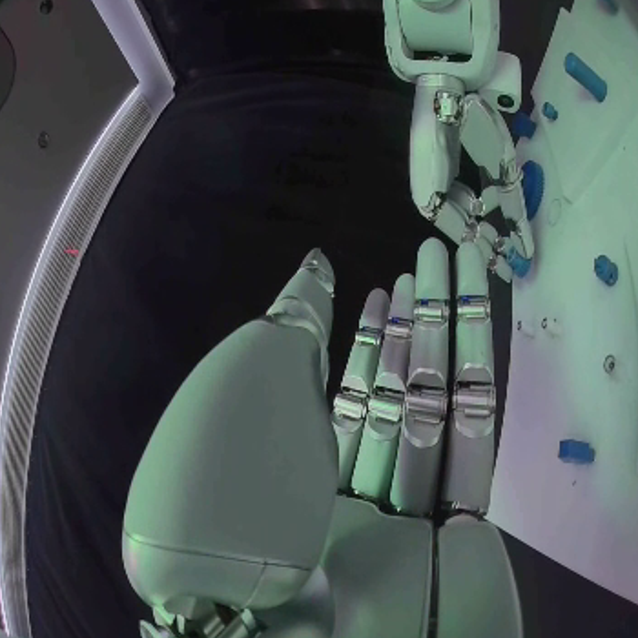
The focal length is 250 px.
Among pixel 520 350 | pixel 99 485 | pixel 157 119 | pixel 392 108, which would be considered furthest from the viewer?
pixel 157 119

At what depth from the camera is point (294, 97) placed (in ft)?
2.723

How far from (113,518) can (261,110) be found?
129.0 centimetres

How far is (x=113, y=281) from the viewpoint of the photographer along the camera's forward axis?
725 millimetres

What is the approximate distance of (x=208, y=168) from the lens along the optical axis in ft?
2.572

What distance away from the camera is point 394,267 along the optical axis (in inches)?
24.26

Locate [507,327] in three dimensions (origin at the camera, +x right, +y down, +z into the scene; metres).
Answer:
(0.235, 0.003, 0.257)

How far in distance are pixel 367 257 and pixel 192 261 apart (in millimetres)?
514

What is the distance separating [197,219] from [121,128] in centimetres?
71.5

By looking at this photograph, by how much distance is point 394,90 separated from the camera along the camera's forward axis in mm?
792

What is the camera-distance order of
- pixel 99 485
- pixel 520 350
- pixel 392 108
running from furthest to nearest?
pixel 392 108 → pixel 99 485 → pixel 520 350

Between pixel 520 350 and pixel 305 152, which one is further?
pixel 305 152

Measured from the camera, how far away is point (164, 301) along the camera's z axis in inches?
26.43

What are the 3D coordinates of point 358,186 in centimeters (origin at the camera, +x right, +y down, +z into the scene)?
(11.7, -31.1, 69.0)

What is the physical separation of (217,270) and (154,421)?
0.401 metres

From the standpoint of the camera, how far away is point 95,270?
758 mm

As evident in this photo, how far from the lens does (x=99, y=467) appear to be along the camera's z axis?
55.7cm

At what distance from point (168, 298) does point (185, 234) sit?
0.180 metres

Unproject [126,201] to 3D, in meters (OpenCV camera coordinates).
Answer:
(-0.812, -0.429, 0.824)

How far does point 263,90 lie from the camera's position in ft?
2.849

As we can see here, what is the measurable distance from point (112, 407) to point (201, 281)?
460 mm

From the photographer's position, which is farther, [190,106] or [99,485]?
[190,106]

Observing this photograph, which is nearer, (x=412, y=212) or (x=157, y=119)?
(x=412, y=212)
